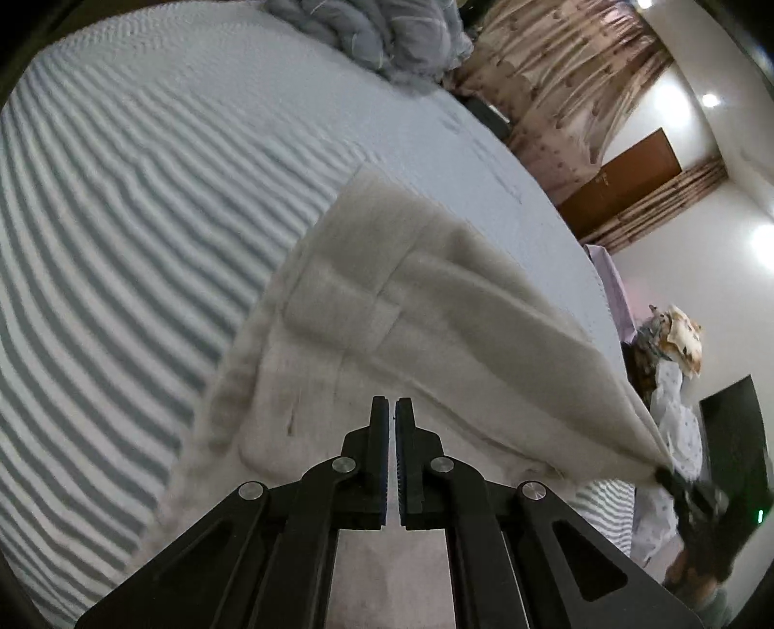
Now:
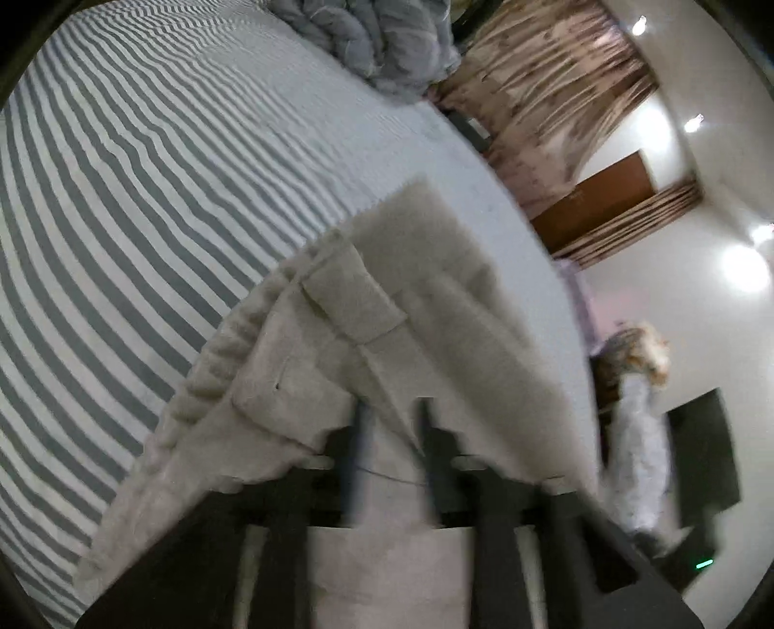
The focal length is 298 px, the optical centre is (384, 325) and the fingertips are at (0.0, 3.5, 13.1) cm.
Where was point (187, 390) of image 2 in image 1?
[193, 443]
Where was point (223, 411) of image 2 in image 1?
[232, 462]
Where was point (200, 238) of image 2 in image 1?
[201, 269]
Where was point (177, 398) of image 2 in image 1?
[185, 452]
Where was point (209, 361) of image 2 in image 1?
[211, 410]
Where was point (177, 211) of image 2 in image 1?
[174, 242]
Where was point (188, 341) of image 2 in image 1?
[190, 389]
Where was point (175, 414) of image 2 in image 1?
[185, 470]
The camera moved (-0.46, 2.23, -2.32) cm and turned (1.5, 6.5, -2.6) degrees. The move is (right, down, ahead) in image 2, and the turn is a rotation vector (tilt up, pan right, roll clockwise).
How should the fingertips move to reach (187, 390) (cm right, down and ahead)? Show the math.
Match in image 1: (193, 443)
Lens distortion: too large to triangulate
Depth by eye ≈ 12.4 cm
Right of the camera ≈ -10.0 cm
Down from the camera ≈ 3.3 cm
From the fingertips = (right, down, depth) − fingertips = (-10.0, 3.3, 12.4) − (0.0, 3.5, 13.1) = (-10.0, -0.2, -0.7) cm
Between the fingers? no
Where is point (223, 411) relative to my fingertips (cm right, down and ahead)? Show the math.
Match in image 1: (232, 462)
Lens distortion: too large to triangulate
Depth by eye ≈ 11.9 cm
Right of the camera ≈ -7.4 cm
Down from the camera ≈ 4.0 cm
From the fingertips = (right, down, depth) − fingertips = (-7.4, 4.0, 11.9) − (0.0, 3.5, 13.1) = (-7.4, 0.5, -1.2) cm
Between the fingers? no
